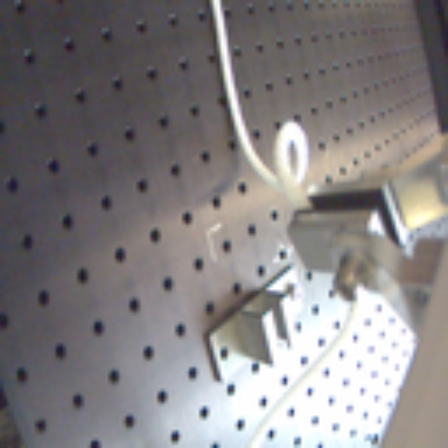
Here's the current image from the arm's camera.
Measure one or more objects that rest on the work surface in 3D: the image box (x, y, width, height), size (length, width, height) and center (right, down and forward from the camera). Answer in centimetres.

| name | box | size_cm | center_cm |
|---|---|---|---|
| gray metal bracket | [210, 266, 94, 116] | [8.7, 4.7, 2.9] | [3.5, 6.2, 26.1] |

